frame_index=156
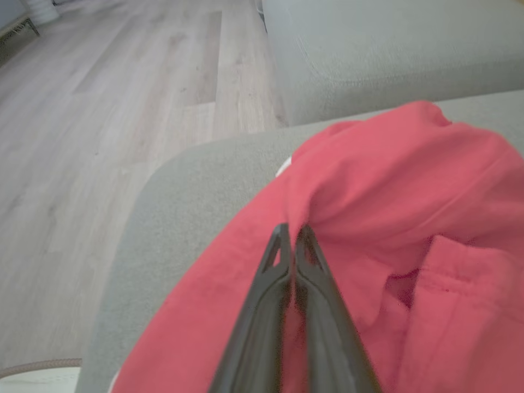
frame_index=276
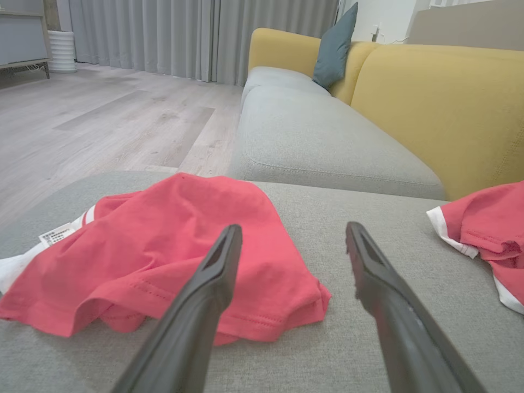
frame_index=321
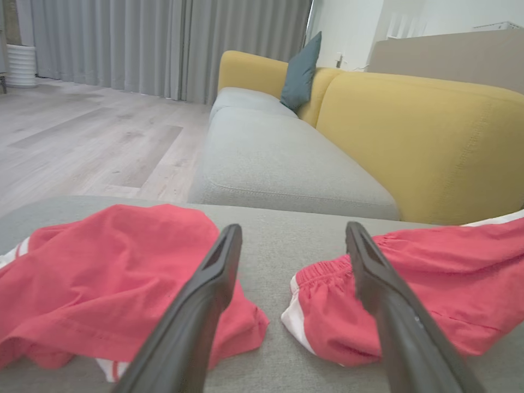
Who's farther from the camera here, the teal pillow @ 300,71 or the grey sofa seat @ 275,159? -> teal pillow
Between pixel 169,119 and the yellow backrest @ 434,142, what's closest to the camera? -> yellow backrest @ 434,142
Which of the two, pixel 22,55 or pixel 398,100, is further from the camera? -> pixel 22,55
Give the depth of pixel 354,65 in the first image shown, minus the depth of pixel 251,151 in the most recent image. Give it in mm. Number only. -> -340
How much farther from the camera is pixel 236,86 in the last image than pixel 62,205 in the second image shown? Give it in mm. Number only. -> 2377
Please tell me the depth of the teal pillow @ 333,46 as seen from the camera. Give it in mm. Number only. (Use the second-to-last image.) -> 1736
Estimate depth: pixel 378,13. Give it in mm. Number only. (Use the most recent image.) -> 1615
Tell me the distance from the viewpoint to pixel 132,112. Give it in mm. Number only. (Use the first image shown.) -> 1165
